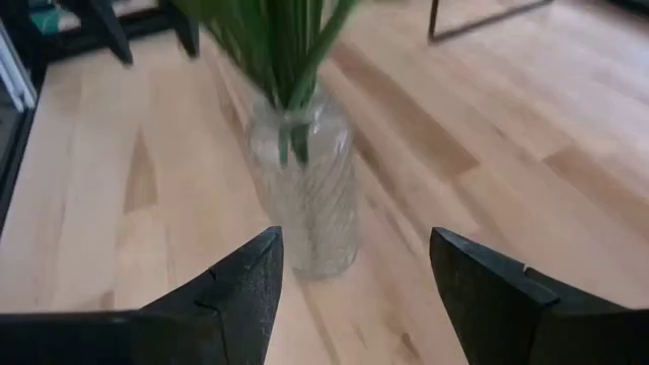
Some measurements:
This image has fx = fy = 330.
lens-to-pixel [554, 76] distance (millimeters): 349
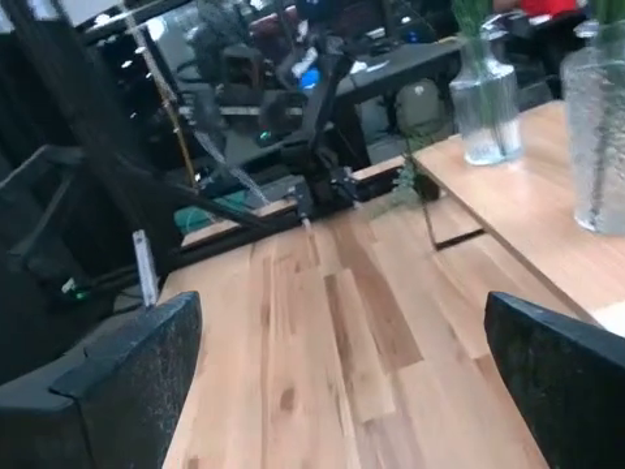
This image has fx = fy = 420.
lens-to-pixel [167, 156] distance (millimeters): 3755
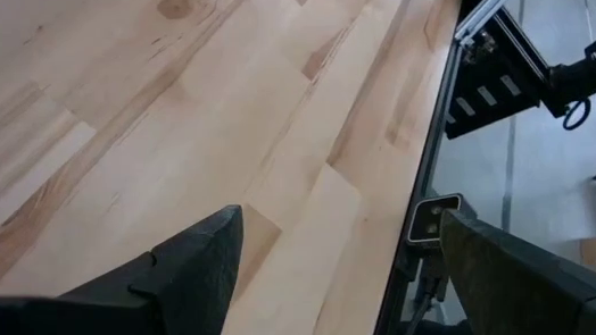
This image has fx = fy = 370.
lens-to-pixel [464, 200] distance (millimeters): 291
